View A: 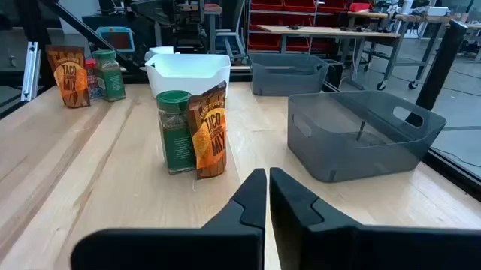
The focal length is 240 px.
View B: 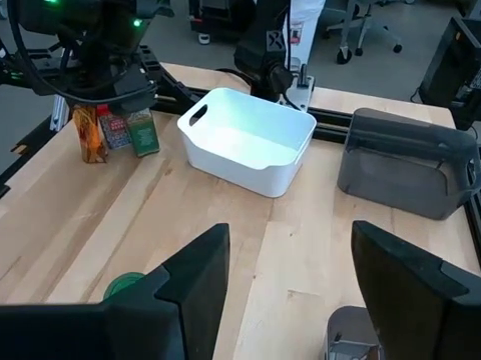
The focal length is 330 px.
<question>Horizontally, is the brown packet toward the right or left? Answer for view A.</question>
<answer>left</answer>
